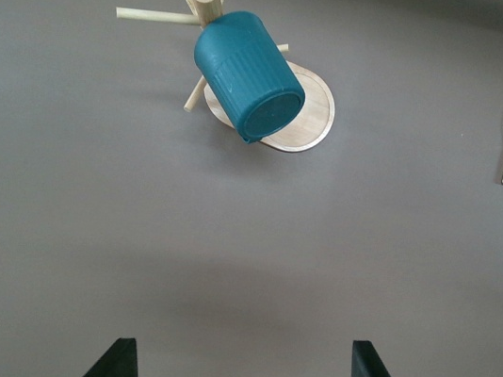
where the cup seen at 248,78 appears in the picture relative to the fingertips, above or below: Above.
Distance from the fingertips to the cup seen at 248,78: 0.243 meters.
